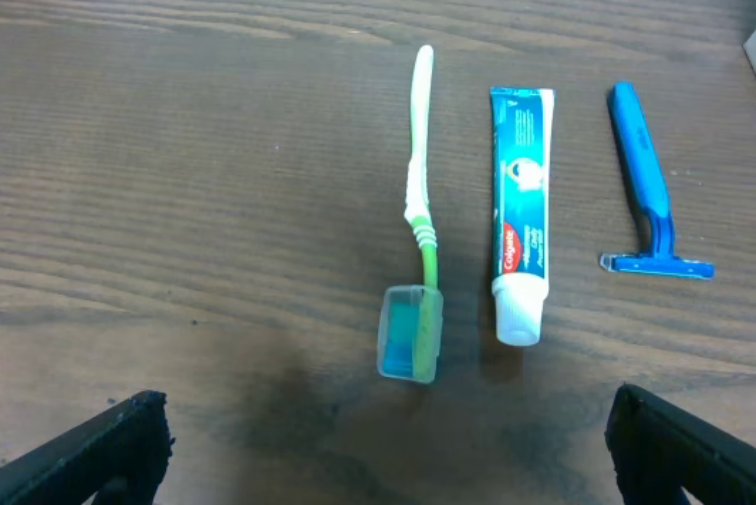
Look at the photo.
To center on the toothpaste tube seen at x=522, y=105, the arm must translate right.
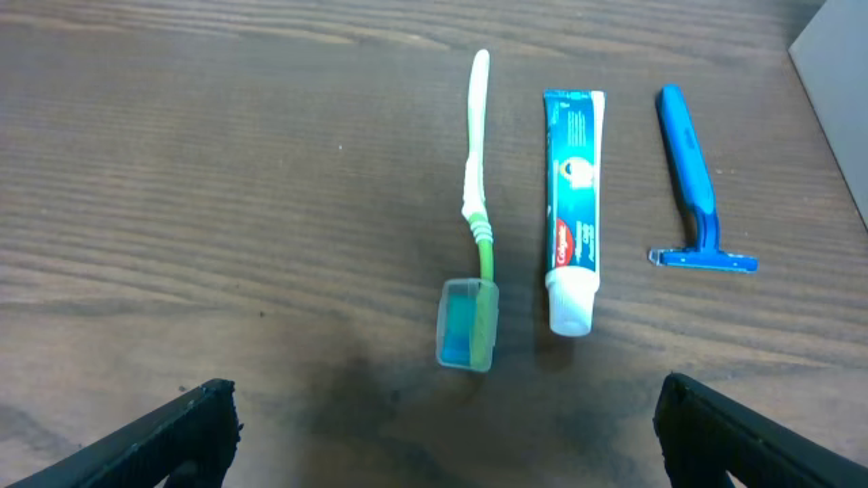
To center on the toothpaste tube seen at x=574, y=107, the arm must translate right.
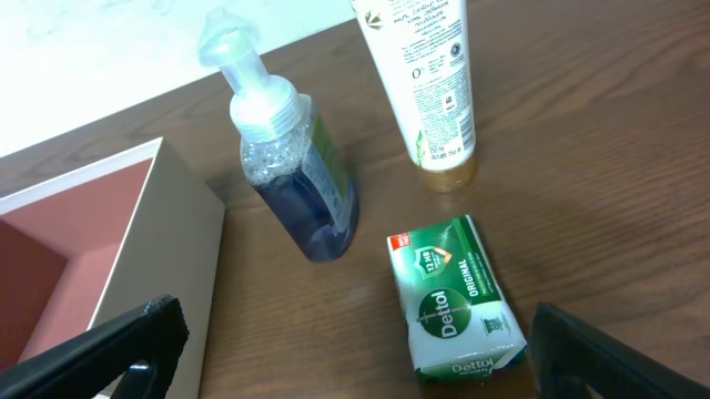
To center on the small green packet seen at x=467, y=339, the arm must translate right.
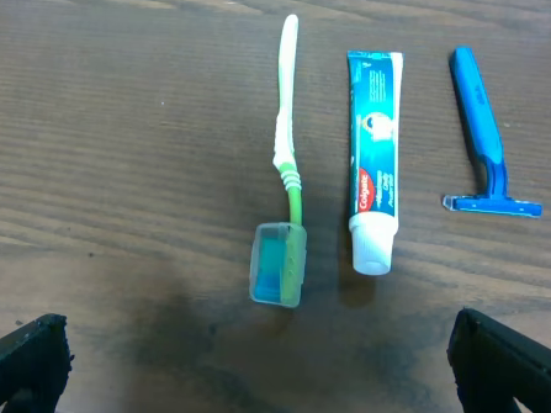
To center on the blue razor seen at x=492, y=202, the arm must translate right.
